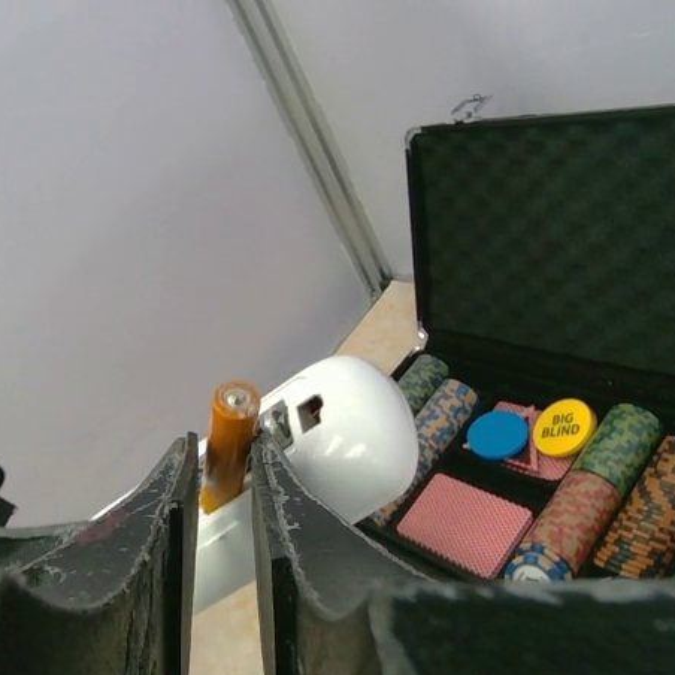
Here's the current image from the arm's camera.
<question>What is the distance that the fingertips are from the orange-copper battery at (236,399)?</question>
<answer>2.0 cm</answer>
